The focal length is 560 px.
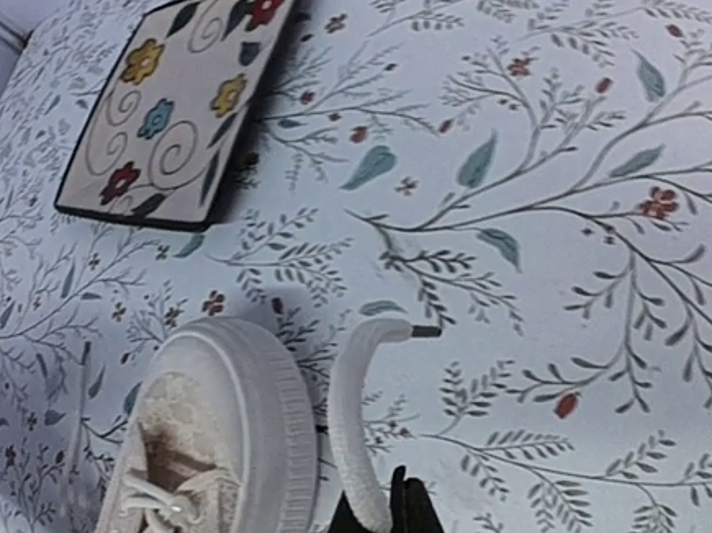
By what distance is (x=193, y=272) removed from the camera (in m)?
0.338

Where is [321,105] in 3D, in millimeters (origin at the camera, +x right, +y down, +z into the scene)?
(-21, -98, 331)

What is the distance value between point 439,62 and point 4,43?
0.804 metres

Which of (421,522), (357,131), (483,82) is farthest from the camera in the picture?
(357,131)

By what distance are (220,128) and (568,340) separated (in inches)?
10.11

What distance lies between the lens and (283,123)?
13.46 inches

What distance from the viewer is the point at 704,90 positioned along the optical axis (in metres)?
0.214

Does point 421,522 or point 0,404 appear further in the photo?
point 0,404

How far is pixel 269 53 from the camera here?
347 mm

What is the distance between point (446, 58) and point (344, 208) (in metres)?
0.103

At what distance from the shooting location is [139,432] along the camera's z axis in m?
0.252

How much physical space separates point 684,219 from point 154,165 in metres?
0.339

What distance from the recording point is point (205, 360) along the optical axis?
24.0 centimetres

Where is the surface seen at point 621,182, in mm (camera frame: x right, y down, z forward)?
(117, -36, 225)

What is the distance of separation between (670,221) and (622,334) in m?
0.052

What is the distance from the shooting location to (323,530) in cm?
24.2

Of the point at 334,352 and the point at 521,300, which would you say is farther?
the point at 334,352

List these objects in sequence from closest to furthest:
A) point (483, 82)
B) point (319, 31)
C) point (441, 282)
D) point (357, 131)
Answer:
point (441, 282), point (483, 82), point (357, 131), point (319, 31)

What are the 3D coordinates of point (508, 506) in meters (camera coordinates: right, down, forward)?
(0.060, 0.098, 0.207)

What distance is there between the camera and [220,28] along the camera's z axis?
15.95 inches

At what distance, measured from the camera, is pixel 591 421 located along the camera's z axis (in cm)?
20.2

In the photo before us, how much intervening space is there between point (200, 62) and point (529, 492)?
36.9 centimetres

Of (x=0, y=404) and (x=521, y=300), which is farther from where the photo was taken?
(x=0, y=404)
